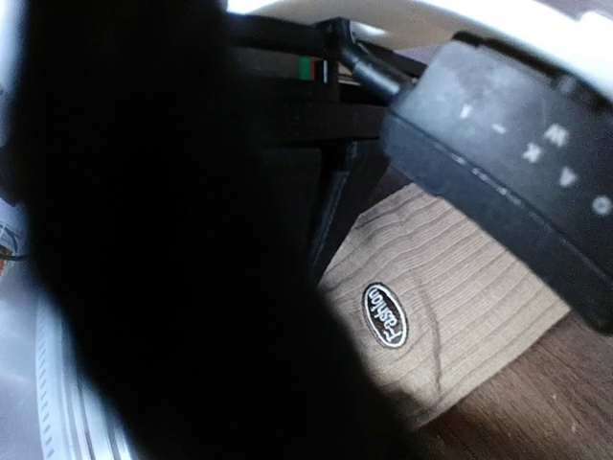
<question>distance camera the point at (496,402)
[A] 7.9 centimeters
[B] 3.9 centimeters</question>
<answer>[A]</answer>
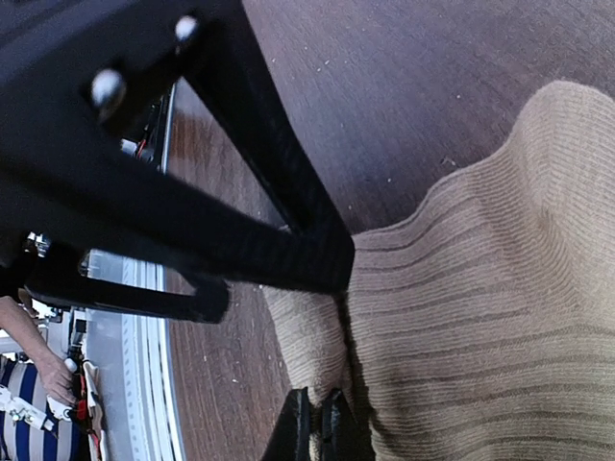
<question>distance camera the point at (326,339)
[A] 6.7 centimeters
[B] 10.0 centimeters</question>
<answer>[B]</answer>
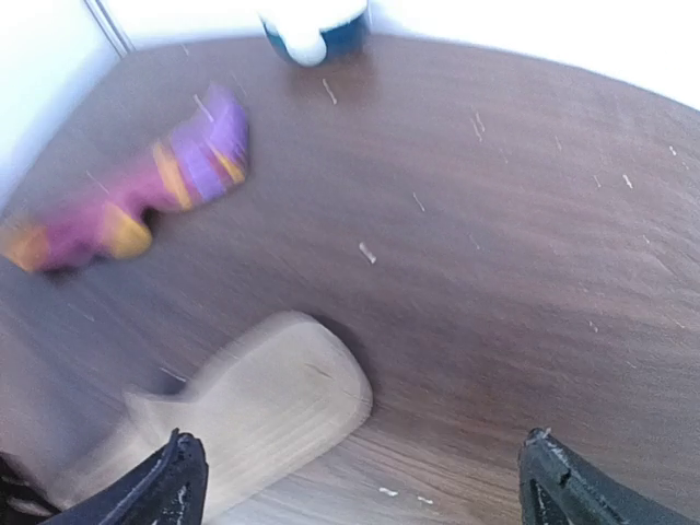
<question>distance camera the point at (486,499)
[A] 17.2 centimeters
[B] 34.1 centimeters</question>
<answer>[A]</answer>
